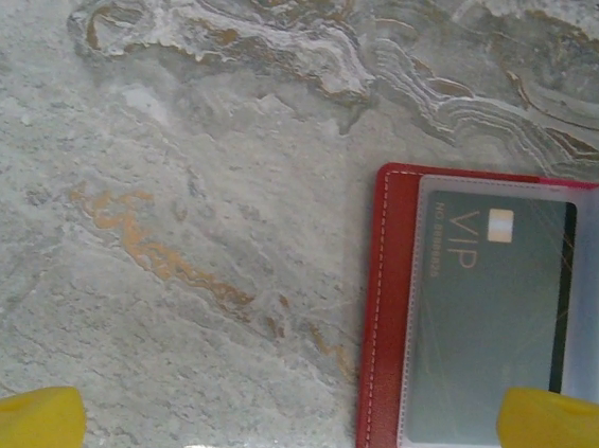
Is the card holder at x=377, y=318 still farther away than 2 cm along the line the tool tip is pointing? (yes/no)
yes
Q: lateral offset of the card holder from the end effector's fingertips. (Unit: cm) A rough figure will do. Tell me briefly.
Around 3 cm right.
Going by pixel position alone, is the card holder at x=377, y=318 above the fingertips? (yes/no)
Yes.
